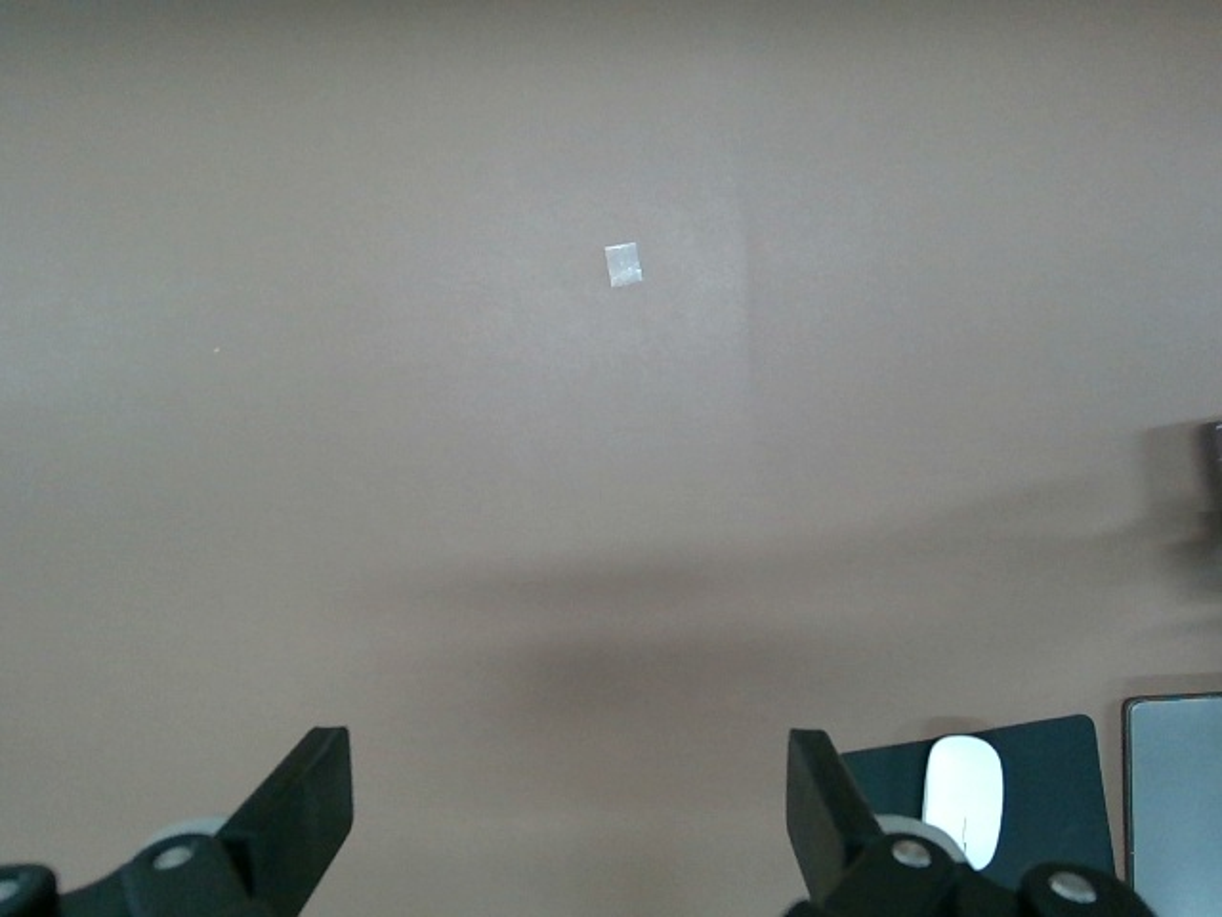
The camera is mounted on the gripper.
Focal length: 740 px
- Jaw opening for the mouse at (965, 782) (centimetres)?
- 5.9cm.
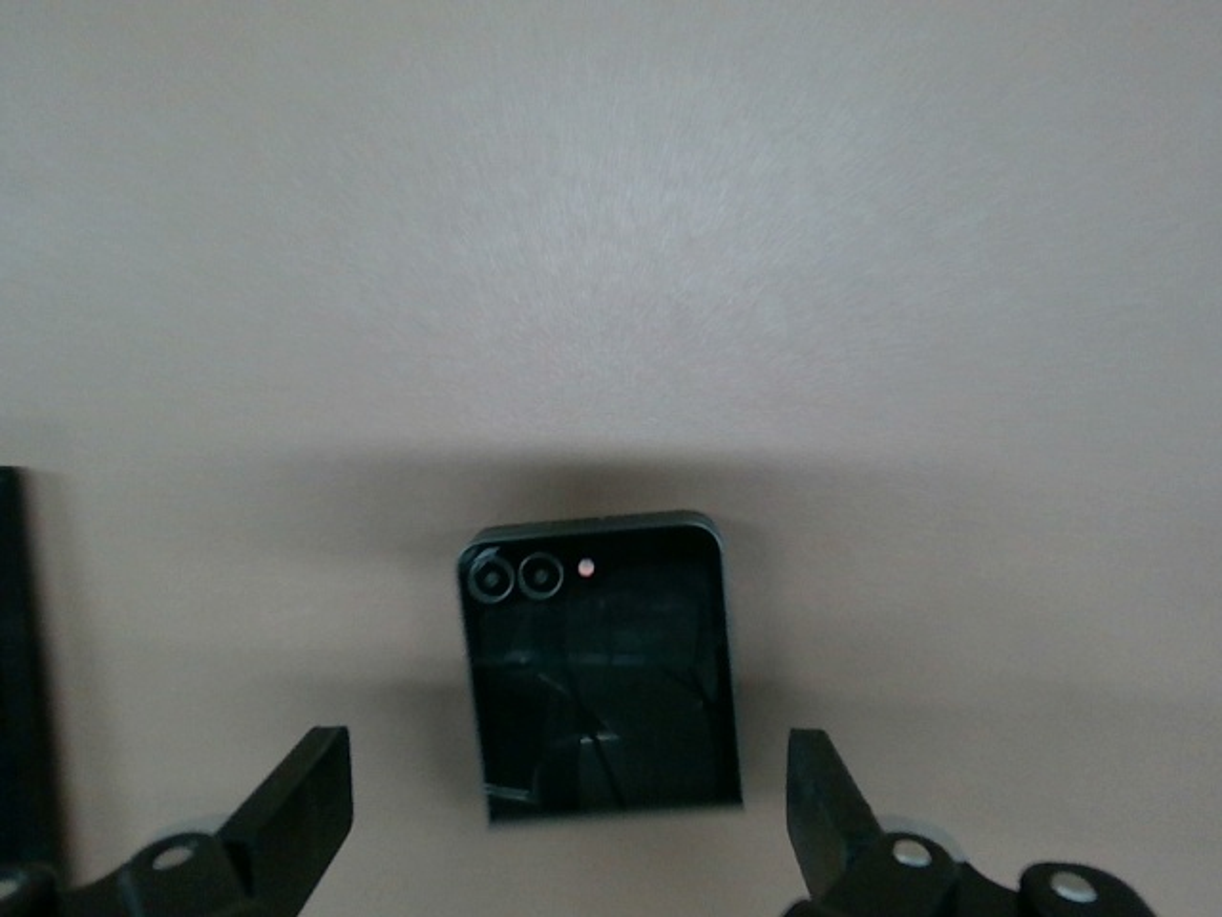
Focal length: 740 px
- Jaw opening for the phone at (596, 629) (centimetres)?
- 6.7cm.
